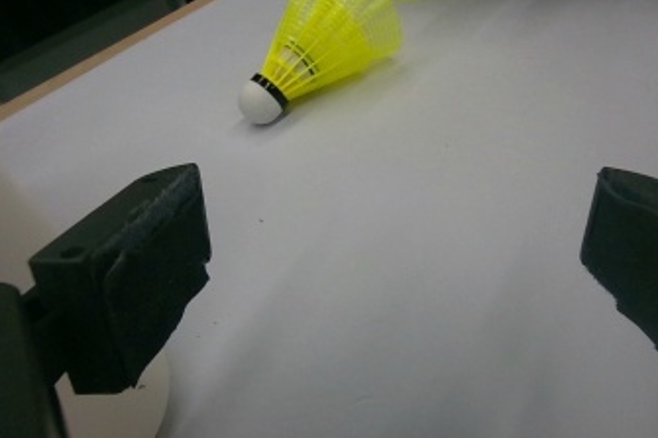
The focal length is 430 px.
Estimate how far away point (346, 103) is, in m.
0.27
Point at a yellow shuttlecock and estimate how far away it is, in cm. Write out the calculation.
Position in the image: (338, 32)
Edges: (289, 6), (331, 81)
Apparent size = √((331 − 289)² + (81 − 6)²) = 86 px
Actual size ≈ 5.1 cm
Depth = focal length × actual size / apparent size = 430 × 5.1 / 86 = 25.5 cm
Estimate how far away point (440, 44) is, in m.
0.30
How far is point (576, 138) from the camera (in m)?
0.21
